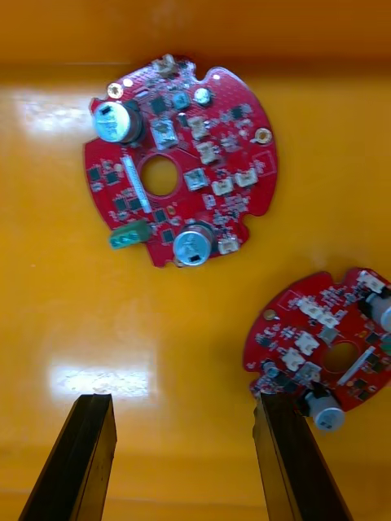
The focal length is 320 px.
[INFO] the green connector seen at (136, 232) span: 20 millimeters
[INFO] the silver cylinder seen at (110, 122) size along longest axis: 21 millimeters
